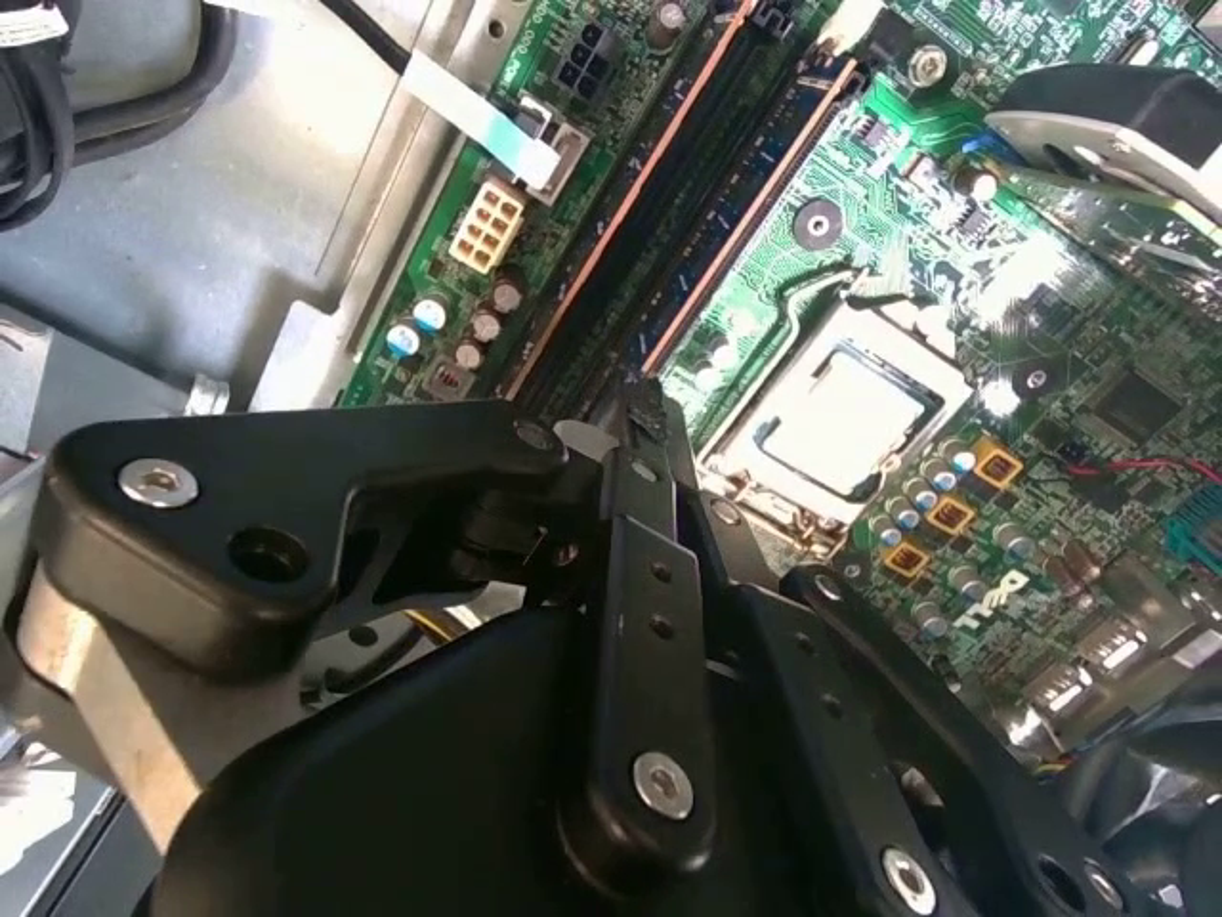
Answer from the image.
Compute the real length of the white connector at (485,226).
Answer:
roughly 2.0cm
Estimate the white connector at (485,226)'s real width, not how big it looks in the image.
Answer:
roughly 1.1cm
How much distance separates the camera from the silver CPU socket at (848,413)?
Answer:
roughly 20.0cm
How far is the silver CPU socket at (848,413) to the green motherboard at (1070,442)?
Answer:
roughly 6.5cm
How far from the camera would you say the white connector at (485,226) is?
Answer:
roughly 17.0cm
